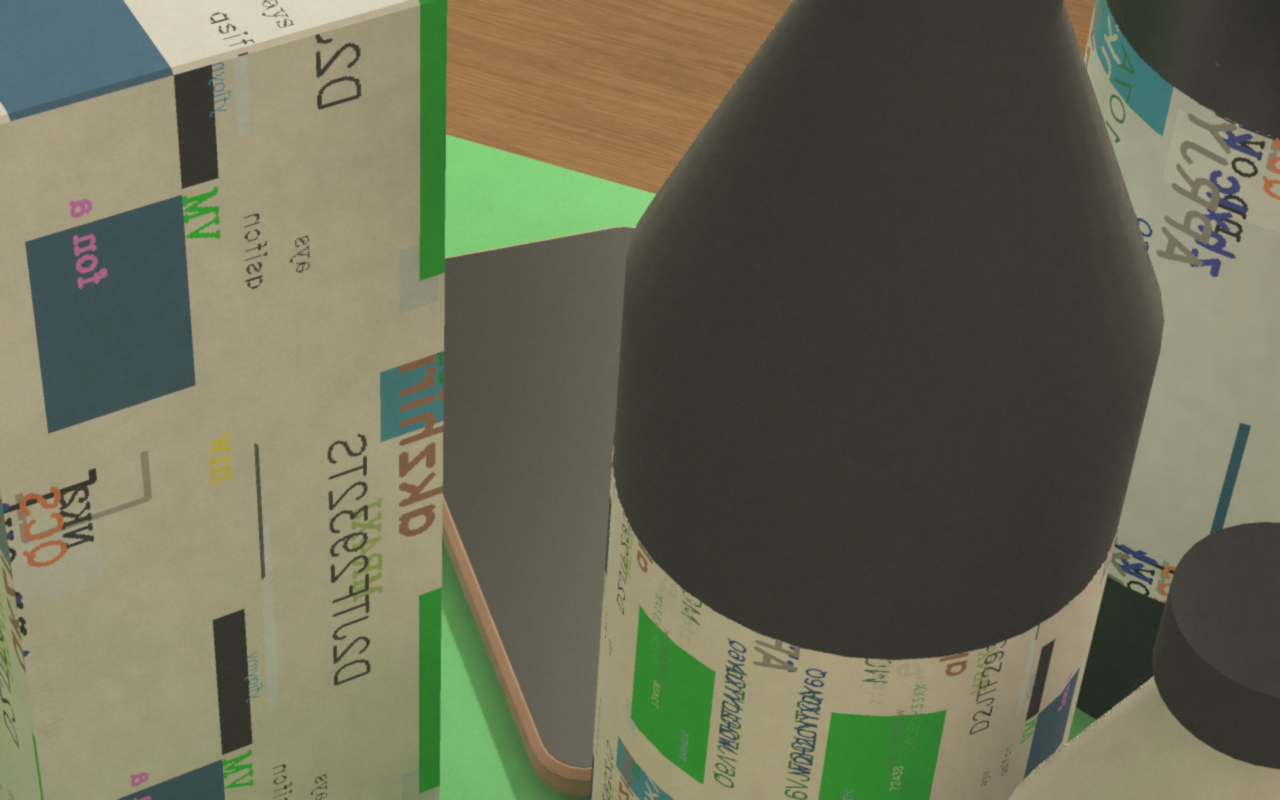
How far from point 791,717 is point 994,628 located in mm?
33

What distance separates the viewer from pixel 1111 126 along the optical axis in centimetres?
52.3

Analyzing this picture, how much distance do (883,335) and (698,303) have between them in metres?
0.027

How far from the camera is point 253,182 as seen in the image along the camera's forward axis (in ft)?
1.437

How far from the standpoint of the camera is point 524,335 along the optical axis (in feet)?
2.181

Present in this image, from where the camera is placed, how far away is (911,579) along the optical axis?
0.401 metres

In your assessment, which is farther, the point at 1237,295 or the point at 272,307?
the point at 1237,295

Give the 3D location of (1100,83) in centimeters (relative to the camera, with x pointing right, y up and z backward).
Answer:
(8.2, 5.6, -52.5)

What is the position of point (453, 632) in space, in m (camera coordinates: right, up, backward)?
(-0.039, -0.048, -0.611)

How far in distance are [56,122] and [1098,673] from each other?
10.61 inches

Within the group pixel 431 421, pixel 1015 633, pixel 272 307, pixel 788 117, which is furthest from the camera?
pixel 431 421

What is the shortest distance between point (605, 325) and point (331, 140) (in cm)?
23.2

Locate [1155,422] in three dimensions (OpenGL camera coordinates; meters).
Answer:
(0.095, -0.004, -0.546)

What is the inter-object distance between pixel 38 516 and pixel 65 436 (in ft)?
0.053

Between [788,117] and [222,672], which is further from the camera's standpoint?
[222,672]

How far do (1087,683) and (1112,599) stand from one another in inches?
1.03

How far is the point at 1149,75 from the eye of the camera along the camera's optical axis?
507mm

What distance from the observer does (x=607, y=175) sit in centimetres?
195.4

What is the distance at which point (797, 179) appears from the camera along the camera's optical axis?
14.94 inches

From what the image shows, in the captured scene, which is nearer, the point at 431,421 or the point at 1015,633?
the point at 1015,633

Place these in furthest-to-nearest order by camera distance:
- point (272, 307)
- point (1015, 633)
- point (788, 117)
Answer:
1. point (272, 307)
2. point (1015, 633)
3. point (788, 117)

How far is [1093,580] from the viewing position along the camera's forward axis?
42.7 centimetres

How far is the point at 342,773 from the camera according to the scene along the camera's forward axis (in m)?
0.544
